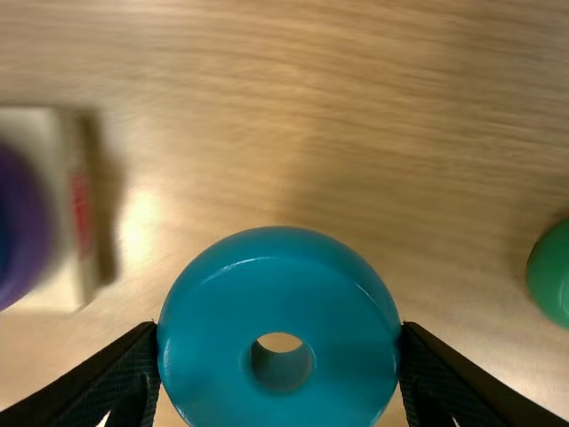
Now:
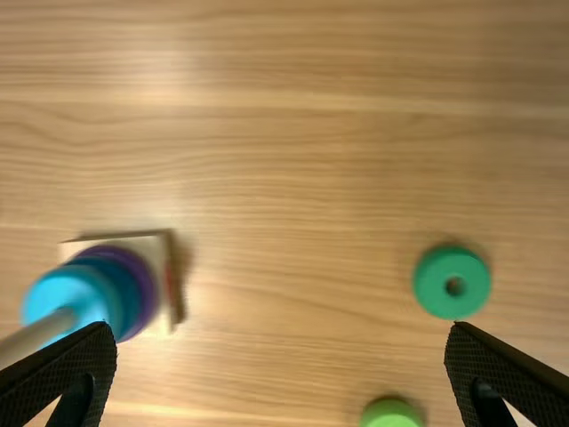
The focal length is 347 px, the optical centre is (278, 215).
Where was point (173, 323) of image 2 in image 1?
[93, 285]
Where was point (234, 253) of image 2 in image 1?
[212, 171]
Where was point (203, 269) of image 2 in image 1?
[151, 195]
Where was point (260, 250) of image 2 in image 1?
[261, 172]
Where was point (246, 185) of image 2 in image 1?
[252, 39]
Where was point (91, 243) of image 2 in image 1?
out of view
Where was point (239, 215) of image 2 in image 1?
[230, 100]
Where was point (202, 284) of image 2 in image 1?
[148, 222]
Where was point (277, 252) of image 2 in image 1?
[294, 179]
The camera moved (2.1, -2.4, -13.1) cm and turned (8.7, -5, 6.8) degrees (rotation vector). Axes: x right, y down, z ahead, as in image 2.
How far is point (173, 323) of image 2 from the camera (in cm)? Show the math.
Match in image 1: (93, 285)
Lens distortion: small
Corrected for the turn = (93, 285) rotated by (-8.7, 5, -6.8) degrees = (135, 358)
Parallax in x = 135 - 173 = -38 px
Pixels from centre = 135 - 278 = -143 px
Depth = (focal length * move right - pixels from centre * move ahead) / parallax = (347 * 2.1 - (-143) * (-13.1)) / (-38) = (728.7 - 1873.3) / (-38) = -1144.6 / (-38) = 30.1 cm
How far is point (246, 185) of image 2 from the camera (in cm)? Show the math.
Match in image 1: (252, 39)
Lens distortion: small
Corrected for the turn = (252, 39) rotated by (-8.7, 5, -6.8) degrees = (267, 104)
Parallax in y = 104 - 185 = -81 px
Pixels from centre = 104 - 215 = -111 px
Depth = (focal length * move down - pixels from centre * move ahead) / parallax = (347 * (-2.4) - (-111) * (-13.1)) / (-81) = (-832.8 - 1454.1) / (-81) = -2286.9 / (-81) = 28.2 cm
